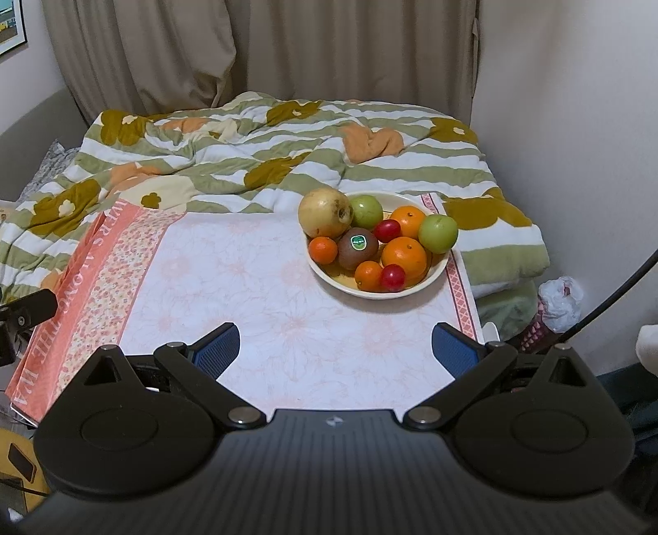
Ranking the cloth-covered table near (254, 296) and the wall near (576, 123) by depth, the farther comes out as the wall.
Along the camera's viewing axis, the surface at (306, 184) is 78 centimeters out.
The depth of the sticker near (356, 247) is 38 centimeters.
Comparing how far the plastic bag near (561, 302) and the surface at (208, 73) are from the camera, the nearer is the plastic bag near (561, 302).
